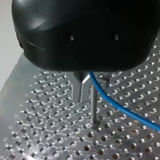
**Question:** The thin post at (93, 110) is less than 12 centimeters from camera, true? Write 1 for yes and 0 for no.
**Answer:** 0

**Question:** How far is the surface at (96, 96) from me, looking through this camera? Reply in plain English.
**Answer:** Depth: 23.8 centimeters.

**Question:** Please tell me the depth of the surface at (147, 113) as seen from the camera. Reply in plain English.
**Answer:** 30.9 centimeters, roughly.

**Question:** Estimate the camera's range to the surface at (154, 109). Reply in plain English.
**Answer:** Approximately 31.2 centimeters.

